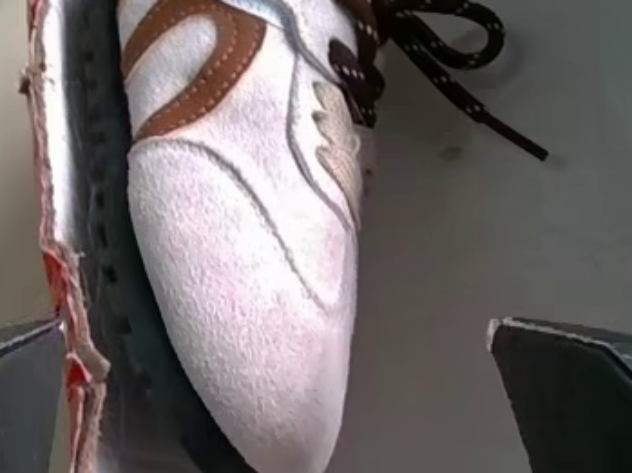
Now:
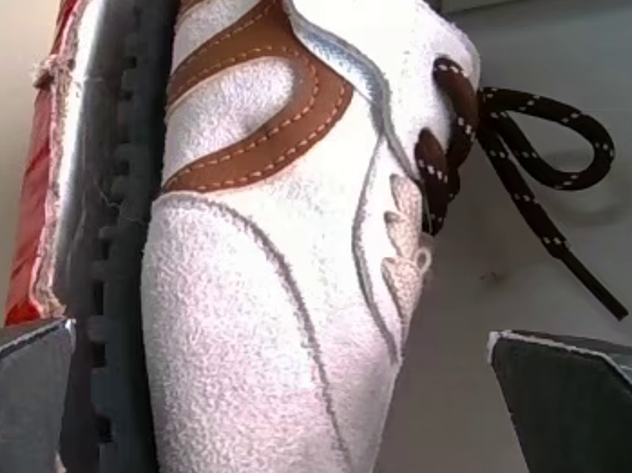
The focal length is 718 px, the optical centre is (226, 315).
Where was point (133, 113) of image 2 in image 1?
[99, 95]
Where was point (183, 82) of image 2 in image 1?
[132, 57]
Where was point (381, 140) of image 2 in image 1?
[297, 57]
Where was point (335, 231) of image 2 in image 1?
[272, 136]
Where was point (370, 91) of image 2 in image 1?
[279, 20]
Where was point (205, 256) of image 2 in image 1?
[172, 179]
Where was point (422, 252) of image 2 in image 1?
[352, 138]
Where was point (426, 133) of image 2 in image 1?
[334, 42]
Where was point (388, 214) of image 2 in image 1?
[315, 114]
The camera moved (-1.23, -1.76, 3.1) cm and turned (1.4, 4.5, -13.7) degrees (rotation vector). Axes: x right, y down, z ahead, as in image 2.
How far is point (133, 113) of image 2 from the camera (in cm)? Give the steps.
Same point in image 1: (99, 95)
Lens distortion: small
With the camera's turn undone = (99, 95) rotated by (-1.4, -4.5, 13.7) degrees = (96, 80)
Shift in x = 96 − 133 = -37 px
Pixels from centre = 96 − 226 = -130 px
Depth = (focal length × move right − pixels from centre × move ahead) ÷ shift = (718 × (-1.23) − (-130) × 3.1) ÷ (-37) = (-883.14 − (-403)) ÷ (-37) = -480.14 ÷ (-37) = 13.0 cm
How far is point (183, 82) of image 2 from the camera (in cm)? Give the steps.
Same point in image 1: (132, 57)
Lens distortion: small
With the camera's turn undone = (132, 57) rotated by (-1.4, -4.5, 13.7) degrees = (138, 52)
Shift in x = 138 − 183 = -45 px
Pixels from centre = 138 − 226 = -88 px
Depth = (focal length × move right − pixels from centre × move ahead) ÷ shift = (718 × (-1.23) − (-88) × 3.1) ÷ (-45) = (-883.14 − (-272.8)) ÷ (-45) = -610.34 ÷ (-45) = 13.6 cm
